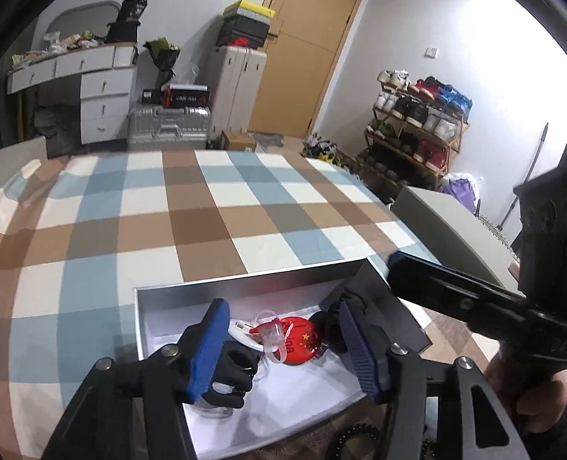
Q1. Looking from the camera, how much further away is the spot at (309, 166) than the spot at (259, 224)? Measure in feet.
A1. Roughly 0.7 feet.

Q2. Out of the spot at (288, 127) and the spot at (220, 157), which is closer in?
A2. The spot at (220, 157).

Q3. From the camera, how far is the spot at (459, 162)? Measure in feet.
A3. Roughly 4.0 feet.

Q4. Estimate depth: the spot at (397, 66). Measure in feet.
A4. Roughly 4.8 feet.

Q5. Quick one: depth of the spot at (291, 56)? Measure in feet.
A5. Roughly 5.7 feet.

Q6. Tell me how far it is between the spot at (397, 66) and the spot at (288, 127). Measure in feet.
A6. Roughly 4.1 feet.

